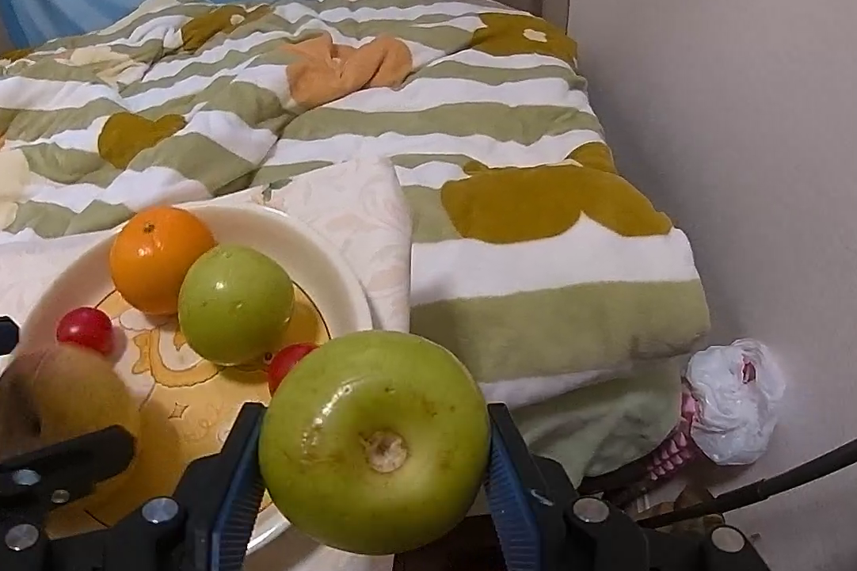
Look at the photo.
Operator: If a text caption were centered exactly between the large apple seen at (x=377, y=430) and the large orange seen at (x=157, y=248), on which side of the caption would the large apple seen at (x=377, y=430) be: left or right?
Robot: right
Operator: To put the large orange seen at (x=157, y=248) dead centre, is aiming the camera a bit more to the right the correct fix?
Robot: no
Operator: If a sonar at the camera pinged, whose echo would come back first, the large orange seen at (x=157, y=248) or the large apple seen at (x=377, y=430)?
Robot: the large apple
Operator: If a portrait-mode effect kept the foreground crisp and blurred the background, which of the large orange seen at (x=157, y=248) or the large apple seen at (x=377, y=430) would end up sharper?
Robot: the large apple
